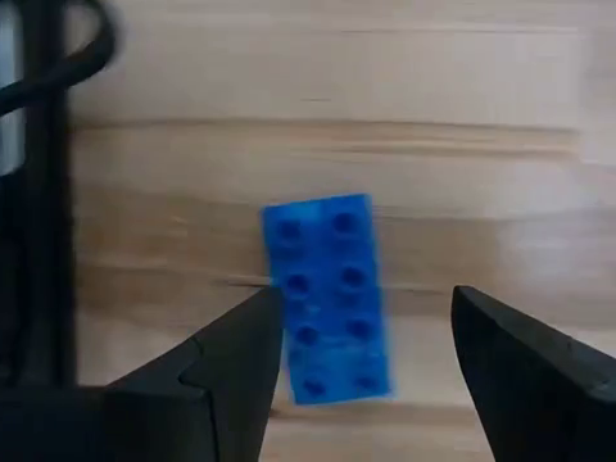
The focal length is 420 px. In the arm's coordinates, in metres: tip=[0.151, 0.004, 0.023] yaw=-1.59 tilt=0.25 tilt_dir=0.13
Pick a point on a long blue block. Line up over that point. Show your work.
Long blue block: pixel (325, 295)
Spot straight below the gripper: (369, 290)
Gap right in the image ~ -0.014 m
Gap up in the image ~ -0.002 m
Image right, in the arm's axes = (cos(yaw), sin(yaw)) = (cos(-1.59), sin(-1.59)) = (-0.019, -1.000)
Image up, in the arm's axes = (-sin(yaw), cos(yaw)) = (1.000, -0.019)
Move = gap right * image right + gap up * image up = -0.014 * (-0.019, -1.000) + (-0.002) * (1.000, -0.019) = (-0.002, 0.014) m
Target = tip + move = (0.151, 0.004) + (-0.002, 0.014) = (0.149, 0.018) m
Distance to move = sqrt((-0.002)**2 + 0.014**2) = 0.014 m
Lined up before moving (within 0.02 m)? 0.014 < 0.02, so yes
